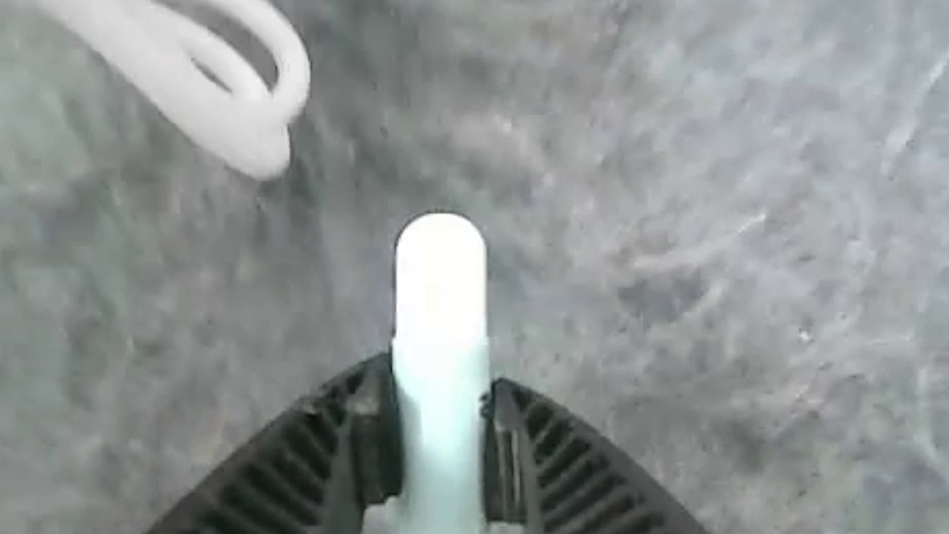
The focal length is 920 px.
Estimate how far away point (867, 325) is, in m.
0.18
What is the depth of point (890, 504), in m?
0.18
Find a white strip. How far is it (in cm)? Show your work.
Pixel: (438, 288)
Edge pixels: (403, 477), (481, 476)
Apparent size = sqrt((481 - 403)**2 + (477 - 476)**2) = 78 px
Physical size ~ 1.1 cm
Distance from the camera = focal length * physical size / apparent size = 920 * 1.1 / 78 = 13.0 cm
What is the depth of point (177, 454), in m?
0.18
